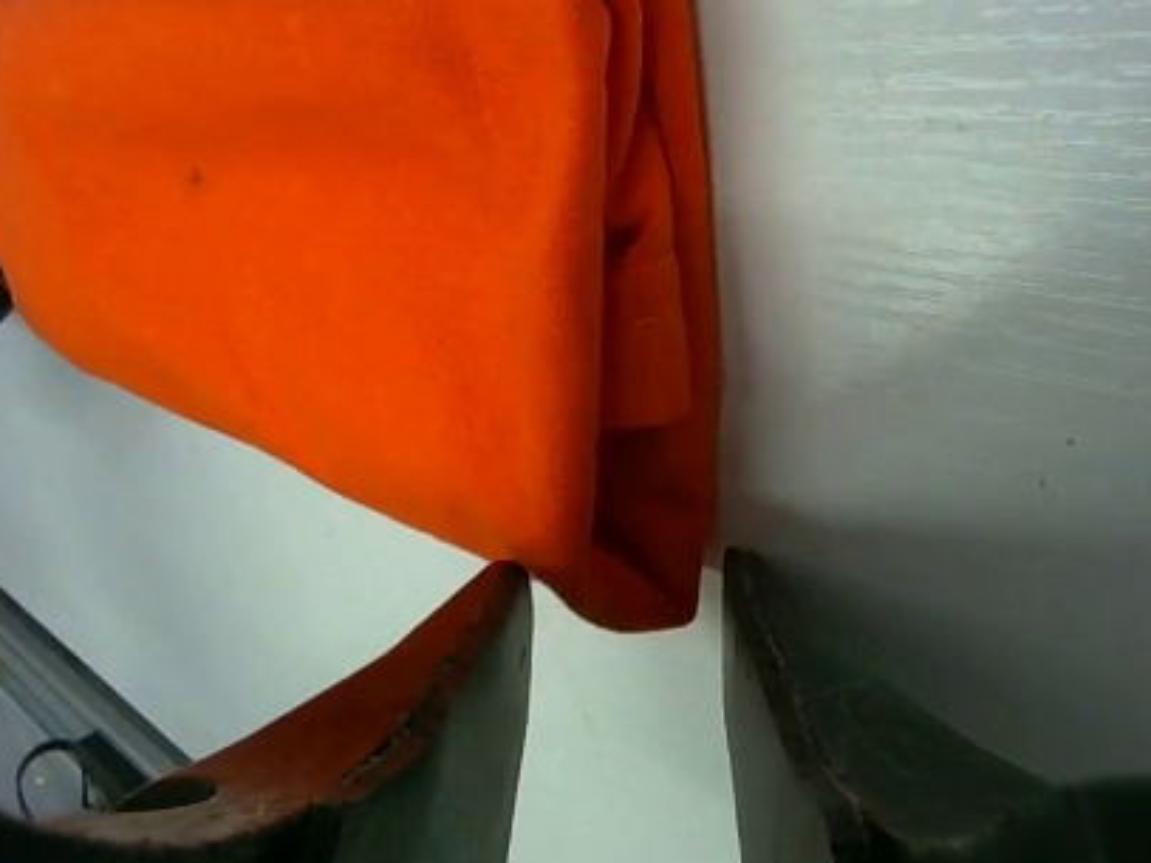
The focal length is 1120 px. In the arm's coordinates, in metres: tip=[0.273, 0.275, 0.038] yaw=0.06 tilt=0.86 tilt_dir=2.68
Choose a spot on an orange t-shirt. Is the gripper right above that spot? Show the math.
Orange t-shirt: at (298, 77)
Spot straight below the gripper: (625, 582)
Gap right in the image ≈ -0.044 m
Gap up in the image ≈ 0.062 m
Image right, in the arm's axes = (cos(yaw), sin(yaw)) = (cos(0.06), sin(0.06)) = (0.998, 0.060)
Image up, in the arm's axes = (-sin(yaw), cos(yaw)) = (-0.060, 0.998)
Move = gap right · image right + gap up · image up = -0.044 · (0.998, 0.060) + 0.062 · (-0.060, 0.998) = (-0.048, 0.059) m
New position = tip + move = (0.273, 0.275) + (-0.048, 0.059) = (0.225, 0.334) m
Distance to move = √((-0.048)² + 0.059²) = 0.076 m
Lined up (within 0.02 m)? 0.076 ≥ 0.02, so no
